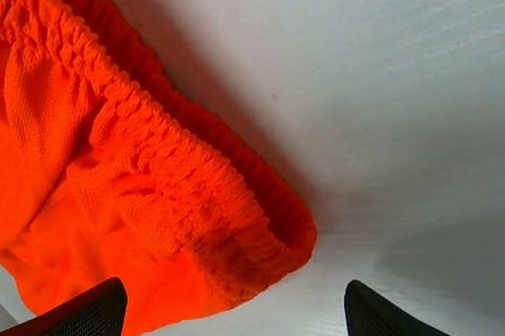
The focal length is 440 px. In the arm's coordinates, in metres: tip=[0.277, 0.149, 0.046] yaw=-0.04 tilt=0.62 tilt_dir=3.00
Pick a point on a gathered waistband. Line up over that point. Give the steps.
Gathered waistband: pixel (174, 173)
Spot straight below the gripper: (242, 278)
Offset right in the image ≈ -0.034 m
Offset up in the image ≈ 0.024 m
Image right, in the arm's axes = (cos(yaw), sin(yaw)) = (cos(-0.04), sin(-0.04)) = (0.999, -0.040)
Image up, in the arm's axes = (-sin(yaw), cos(yaw)) = (0.040, 0.999)
Move = offset right × image right + offset up × image up = -0.034 × (0.999, -0.040) + 0.024 × (0.040, 0.999) = (-0.033, 0.025) m
Goal = tip + move = (0.277, 0.149) + (-0.033, 0.025) = (0.244, 0.174) m
Length of the move = √((-0.033)² + 0.025²) = 0.041 m
Lined up before the move (within 0.02 m)? 0.041 ≥ 0.02, so no
